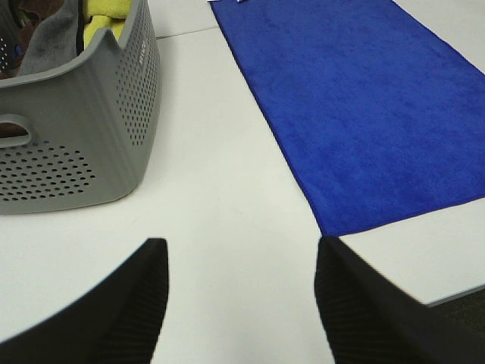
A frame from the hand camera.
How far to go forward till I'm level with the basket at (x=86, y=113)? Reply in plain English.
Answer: The basket at (x=86, y=113): 23.4 cm.
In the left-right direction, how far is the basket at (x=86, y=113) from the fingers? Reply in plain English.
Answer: 13.6 cm left or so.
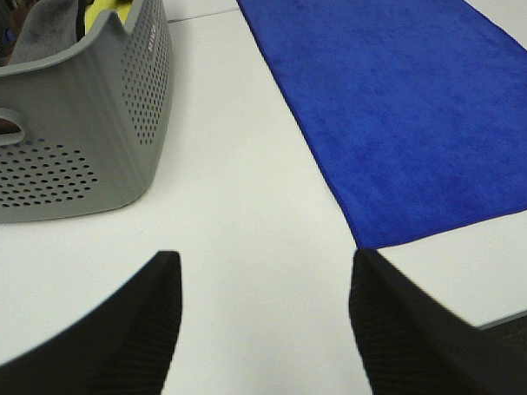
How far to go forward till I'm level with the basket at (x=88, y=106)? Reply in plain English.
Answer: The basket at (x=88, y=106): 23.4 cm.
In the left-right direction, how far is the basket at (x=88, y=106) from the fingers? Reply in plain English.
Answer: 13.6 cm left or so.
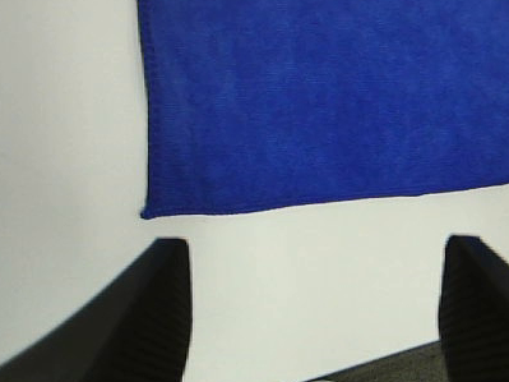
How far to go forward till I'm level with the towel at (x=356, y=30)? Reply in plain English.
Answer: The towel at (x=356, y=30): 25.1 cm.
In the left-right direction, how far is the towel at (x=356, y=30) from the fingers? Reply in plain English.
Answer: 2.7 cm right or so.
